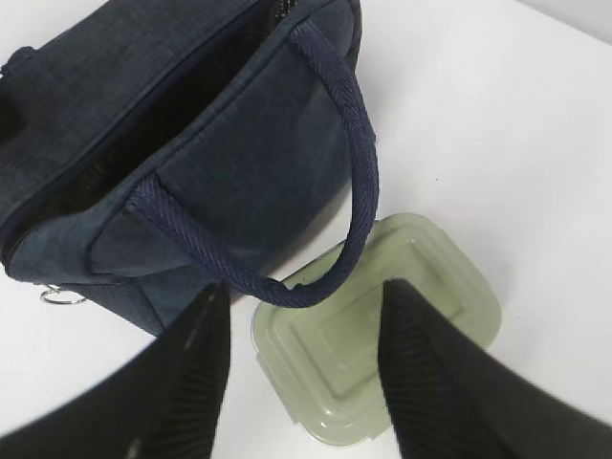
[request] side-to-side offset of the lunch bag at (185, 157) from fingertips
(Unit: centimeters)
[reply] left: 5.4
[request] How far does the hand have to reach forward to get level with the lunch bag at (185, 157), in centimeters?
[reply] 11.6
